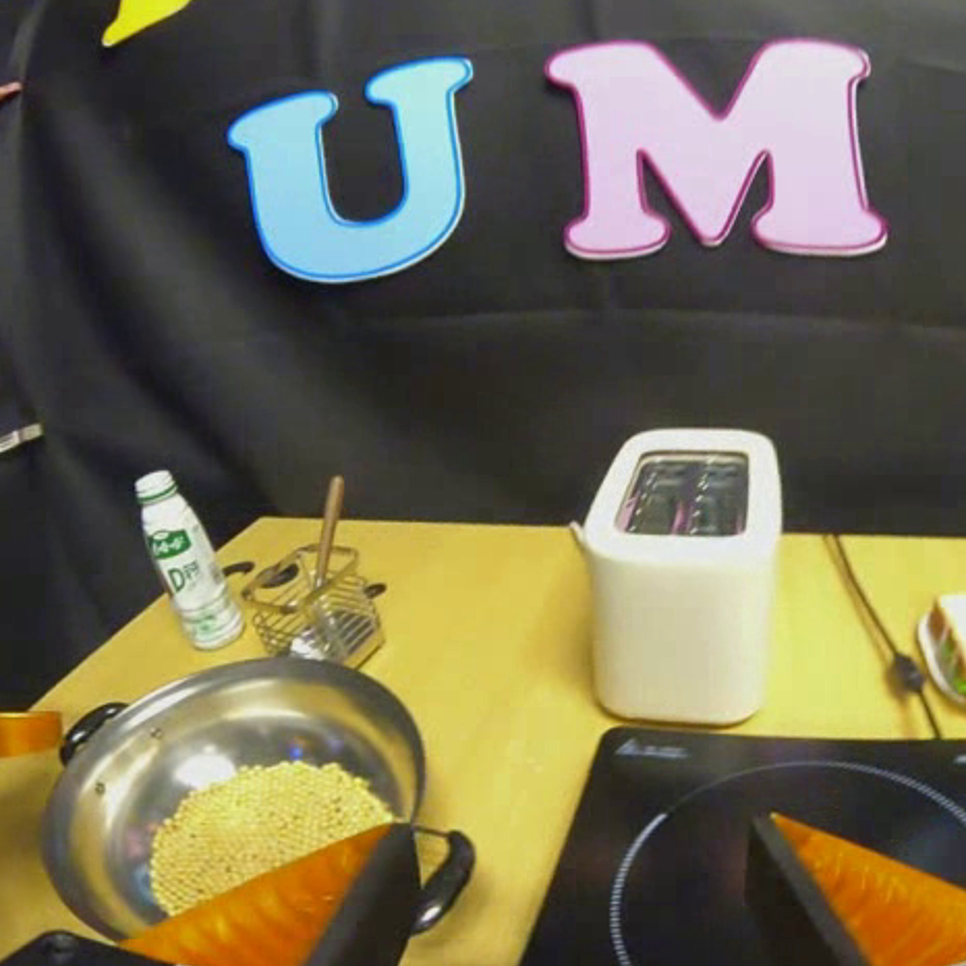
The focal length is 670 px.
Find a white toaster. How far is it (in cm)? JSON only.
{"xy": [683, 521], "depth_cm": 45.1}
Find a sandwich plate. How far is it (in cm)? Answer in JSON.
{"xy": [940, 683], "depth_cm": 46.0}
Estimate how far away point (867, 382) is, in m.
0.741
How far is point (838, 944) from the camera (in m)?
0.085
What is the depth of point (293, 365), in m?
0.810
